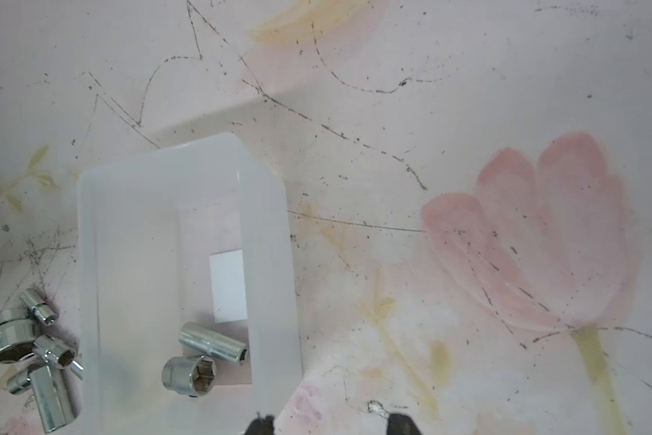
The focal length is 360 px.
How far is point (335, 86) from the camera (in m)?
0.242
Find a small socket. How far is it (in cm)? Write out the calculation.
Pixel: (187, 375)
Edges: (161, 376), (214, 376)
Size in pixels = 214 - 161 = 53 px
Actual size ≈ 3.4 cm
Distance from the camera = focal length × actual size / size in pixels = 360 × 3.4 / 53 = 23.1 cm
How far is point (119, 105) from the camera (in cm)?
29.9
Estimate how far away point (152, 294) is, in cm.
24.5
